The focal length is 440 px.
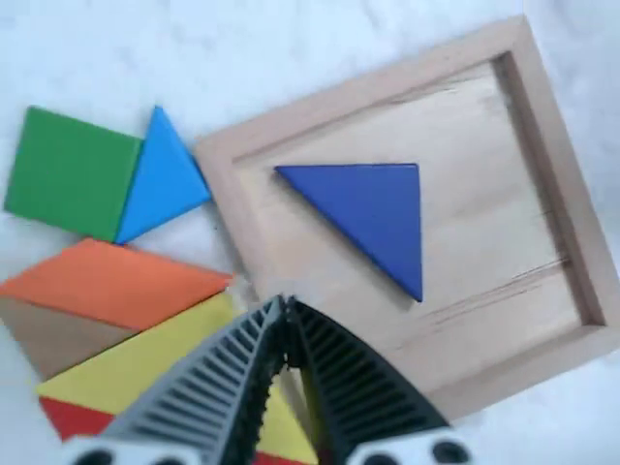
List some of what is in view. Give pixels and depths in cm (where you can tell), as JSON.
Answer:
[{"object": "green square", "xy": [69, 170], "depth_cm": 13.9}, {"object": "light blue triangle", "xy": [165, 179], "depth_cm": 14.1}, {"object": "brown triangle", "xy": [48, 334], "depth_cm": 14.3}, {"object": "square wooden tray", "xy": [368, 92], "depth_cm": 15.2}, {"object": "yellow triangle", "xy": [159, 364]}]

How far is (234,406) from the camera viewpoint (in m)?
0.087

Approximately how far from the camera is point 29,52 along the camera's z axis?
144mm

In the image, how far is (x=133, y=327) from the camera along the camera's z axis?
0.144 m

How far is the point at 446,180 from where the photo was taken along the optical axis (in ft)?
0.514

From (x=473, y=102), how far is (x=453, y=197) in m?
0.034

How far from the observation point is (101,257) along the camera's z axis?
0.142 m

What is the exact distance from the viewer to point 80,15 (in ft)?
0.477

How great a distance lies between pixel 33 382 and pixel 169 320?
5.1cm

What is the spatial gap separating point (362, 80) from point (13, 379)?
156 mm

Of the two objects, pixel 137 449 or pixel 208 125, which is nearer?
pixel 137 449

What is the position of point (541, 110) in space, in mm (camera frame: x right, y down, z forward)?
(81, -43, 154)

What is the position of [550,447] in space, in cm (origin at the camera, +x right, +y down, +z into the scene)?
(9.0, 8.0, 16.3)

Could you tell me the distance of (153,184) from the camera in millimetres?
141

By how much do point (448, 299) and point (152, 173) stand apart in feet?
0.363

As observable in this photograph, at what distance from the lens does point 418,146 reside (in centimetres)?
15.5
